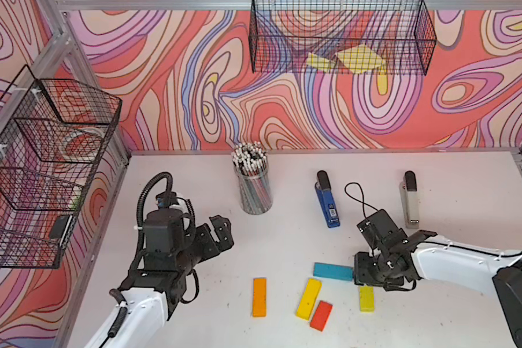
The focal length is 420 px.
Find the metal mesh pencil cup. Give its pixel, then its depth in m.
(251, 160), 0.956 m
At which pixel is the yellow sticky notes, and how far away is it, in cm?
(362, 59), 92.9 cm
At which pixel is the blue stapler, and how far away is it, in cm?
(324, 185), 109.1 cm
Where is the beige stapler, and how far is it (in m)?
(410, 198), 1.078 m
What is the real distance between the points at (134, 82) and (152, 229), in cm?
59.0
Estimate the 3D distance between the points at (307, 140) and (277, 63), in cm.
26.3
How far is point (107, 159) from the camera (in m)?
1.188
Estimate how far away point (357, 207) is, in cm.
108.7
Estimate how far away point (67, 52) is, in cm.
94.9
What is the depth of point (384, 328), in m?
0.902
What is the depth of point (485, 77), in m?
1.094
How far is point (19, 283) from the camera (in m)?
0.832
